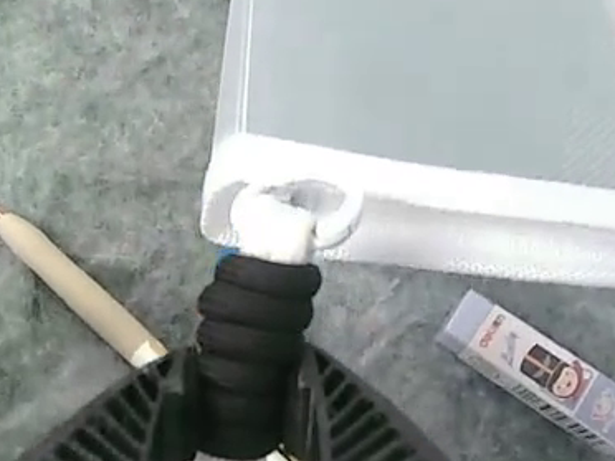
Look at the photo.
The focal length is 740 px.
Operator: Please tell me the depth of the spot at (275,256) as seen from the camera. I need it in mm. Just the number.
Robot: 133
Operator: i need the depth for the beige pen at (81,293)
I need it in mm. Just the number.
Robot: 227
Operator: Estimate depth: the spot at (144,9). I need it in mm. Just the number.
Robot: 267
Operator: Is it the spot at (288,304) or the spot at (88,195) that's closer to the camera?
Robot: spot at (288,304)
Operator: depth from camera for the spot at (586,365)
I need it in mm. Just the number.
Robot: 213
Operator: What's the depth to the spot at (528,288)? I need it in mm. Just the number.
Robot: 230
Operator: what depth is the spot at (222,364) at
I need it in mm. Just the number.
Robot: 127
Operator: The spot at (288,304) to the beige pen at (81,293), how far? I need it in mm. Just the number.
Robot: 118
